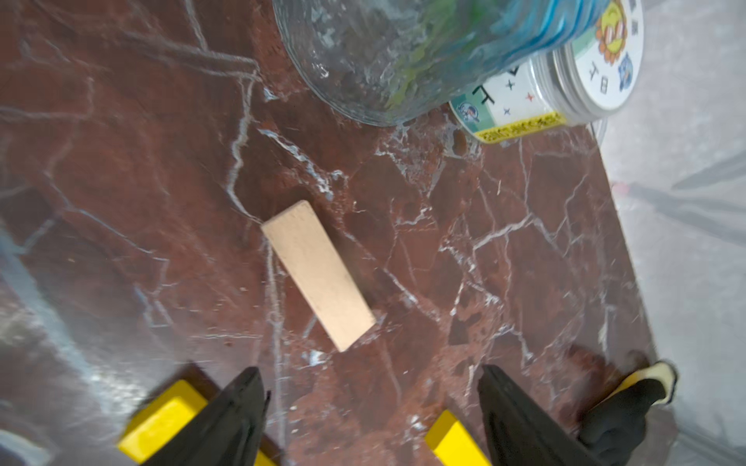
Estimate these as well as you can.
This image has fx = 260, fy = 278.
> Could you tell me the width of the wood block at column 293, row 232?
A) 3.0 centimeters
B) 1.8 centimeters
A
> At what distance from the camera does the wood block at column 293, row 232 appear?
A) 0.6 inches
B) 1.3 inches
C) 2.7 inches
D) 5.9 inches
D
